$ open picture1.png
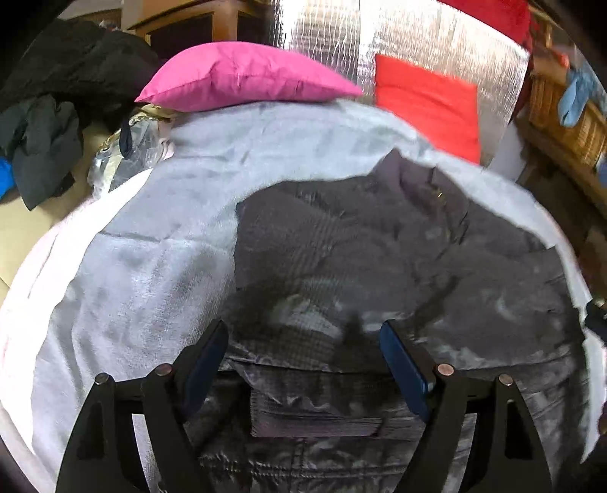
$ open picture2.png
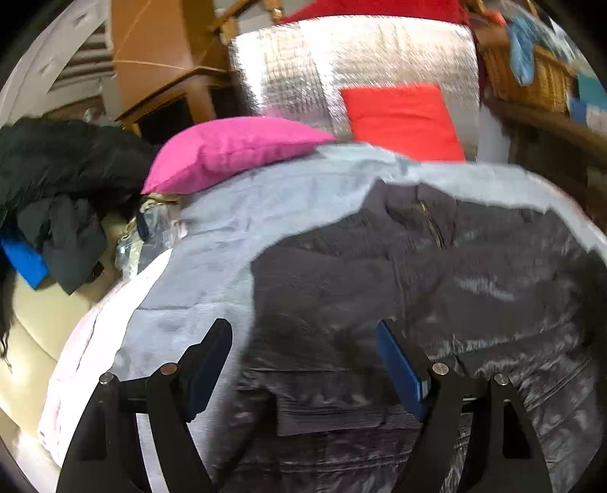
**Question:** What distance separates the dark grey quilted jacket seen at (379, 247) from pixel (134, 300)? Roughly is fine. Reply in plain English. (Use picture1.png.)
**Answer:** A straight line from the dark grey quilted jacket seen at (379, 247) to pixel (134, 300) would be 25 cm long.

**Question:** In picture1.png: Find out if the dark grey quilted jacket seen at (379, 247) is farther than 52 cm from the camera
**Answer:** no

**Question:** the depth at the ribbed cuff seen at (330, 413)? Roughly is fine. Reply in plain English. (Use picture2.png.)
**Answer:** The z-distance from the camera to the ribbed cuff seen at (330, 413) is 14 cm.

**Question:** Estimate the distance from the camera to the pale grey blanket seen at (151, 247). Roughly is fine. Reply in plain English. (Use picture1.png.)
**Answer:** The pale grey blanket seen at (151, 247) sits 22 cm from the camera.

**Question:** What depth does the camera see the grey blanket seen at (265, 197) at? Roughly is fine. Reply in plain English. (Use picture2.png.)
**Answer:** The scene depth at the grey blanket seen at (265, 197) is 48 cm.

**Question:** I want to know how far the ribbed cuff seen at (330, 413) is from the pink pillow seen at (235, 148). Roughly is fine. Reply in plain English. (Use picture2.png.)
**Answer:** The pink pillow seen at (235, 148) lies at a distance from the ribbed cuff seen at (330, 413) of about 45 cm.

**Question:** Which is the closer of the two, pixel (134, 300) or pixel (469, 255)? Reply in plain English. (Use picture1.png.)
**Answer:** For pixel (134, 300) versus pixel (469, 255), closer to the camera is pixel (134, 300).

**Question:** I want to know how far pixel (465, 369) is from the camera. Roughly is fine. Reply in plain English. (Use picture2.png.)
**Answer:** Pixel (465, 369) is at a depth of 12 cm.

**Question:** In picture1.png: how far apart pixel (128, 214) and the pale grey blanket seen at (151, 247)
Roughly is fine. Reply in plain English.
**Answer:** Pixel (128, 214) and the pale grey blanket seen at (151, 247) are 11 cm apart.

